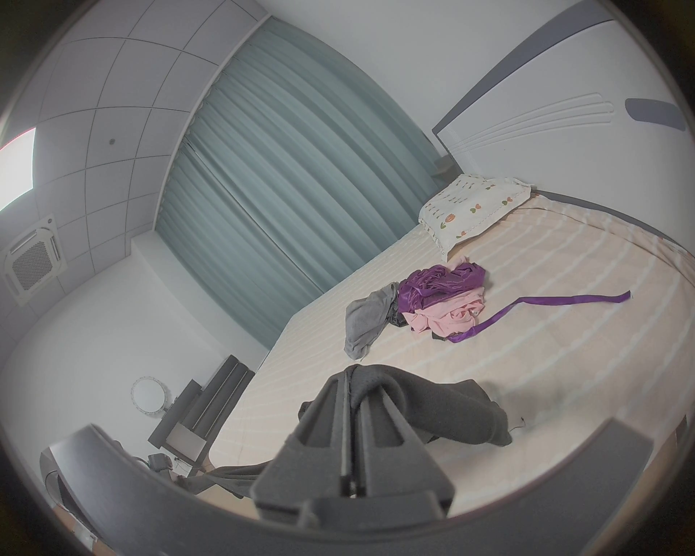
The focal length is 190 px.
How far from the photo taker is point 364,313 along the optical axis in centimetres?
65.8

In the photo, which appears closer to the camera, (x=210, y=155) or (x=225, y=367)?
(x=210, y=155)

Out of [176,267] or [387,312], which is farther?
[176,267]

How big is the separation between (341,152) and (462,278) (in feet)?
4.789

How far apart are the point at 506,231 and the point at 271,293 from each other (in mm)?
2305

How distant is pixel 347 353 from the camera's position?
62.2 centimetres

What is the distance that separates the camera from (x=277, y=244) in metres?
1.899

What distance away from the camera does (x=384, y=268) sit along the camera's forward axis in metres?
1.099

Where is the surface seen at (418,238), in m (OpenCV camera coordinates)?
(0.424, -0.235, 1.055)

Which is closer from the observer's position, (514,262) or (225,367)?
(514,262)

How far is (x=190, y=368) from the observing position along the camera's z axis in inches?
81.00

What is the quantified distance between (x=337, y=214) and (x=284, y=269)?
863mm

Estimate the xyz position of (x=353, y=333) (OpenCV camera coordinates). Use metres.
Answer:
(0.023, 0.191, 0.634)

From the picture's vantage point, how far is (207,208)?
1827 millimetres

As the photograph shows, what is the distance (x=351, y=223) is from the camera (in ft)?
5.438

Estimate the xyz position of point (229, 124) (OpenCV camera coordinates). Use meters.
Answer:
(-1.166, -1.532, 1.339)

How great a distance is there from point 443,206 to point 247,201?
178.9cm

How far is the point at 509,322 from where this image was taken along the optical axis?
318 millimetres

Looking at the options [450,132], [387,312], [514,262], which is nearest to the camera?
[514,262]

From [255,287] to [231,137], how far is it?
1748 millimetres

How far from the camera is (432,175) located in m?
1.343

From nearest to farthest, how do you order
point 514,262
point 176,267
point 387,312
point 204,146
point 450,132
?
point 514,262, point 387,312, point 450,132, point 204,146, point 176,267

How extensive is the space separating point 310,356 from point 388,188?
1.389 m
